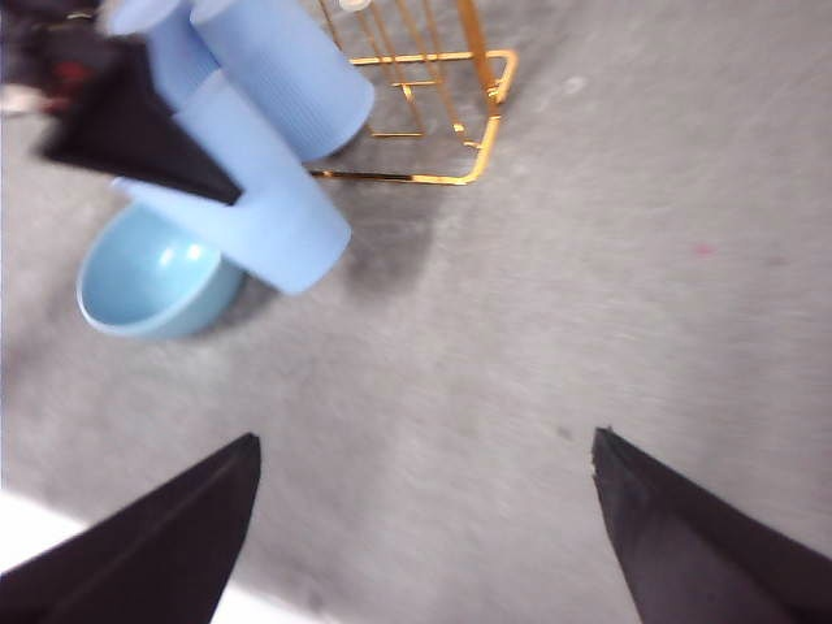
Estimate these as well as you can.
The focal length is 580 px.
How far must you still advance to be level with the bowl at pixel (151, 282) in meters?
0.323 m

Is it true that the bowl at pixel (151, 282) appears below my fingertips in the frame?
nope

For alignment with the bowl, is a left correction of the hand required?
yep

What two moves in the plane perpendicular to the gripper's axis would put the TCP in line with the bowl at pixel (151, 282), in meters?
left 0.210 m; down 0.071 m

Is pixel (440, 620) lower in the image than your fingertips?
yep

